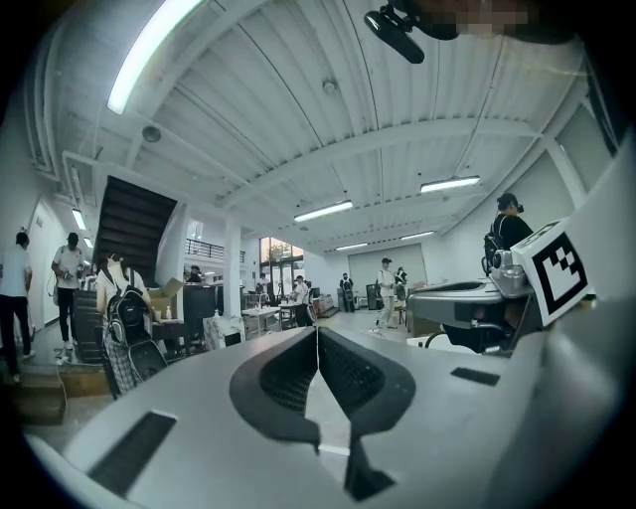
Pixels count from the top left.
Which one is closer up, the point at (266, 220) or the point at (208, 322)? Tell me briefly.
Should be the point at (208, 322).

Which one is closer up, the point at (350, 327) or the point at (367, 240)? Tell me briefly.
Should be the point at (350, 327).

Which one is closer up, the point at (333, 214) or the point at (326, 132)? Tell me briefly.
Should be the point at (326, 132).

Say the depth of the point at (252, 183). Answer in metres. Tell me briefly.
2.19 m.

